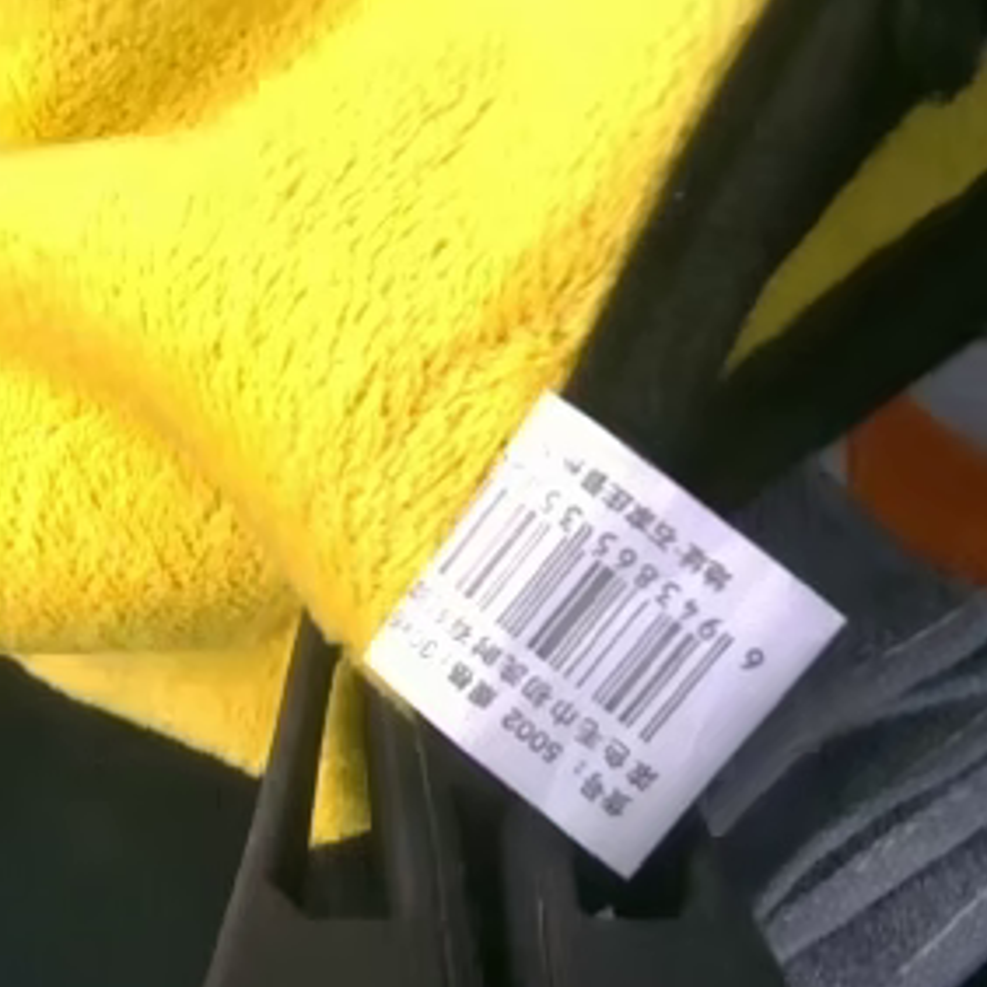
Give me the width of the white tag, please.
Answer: 0.024 m.
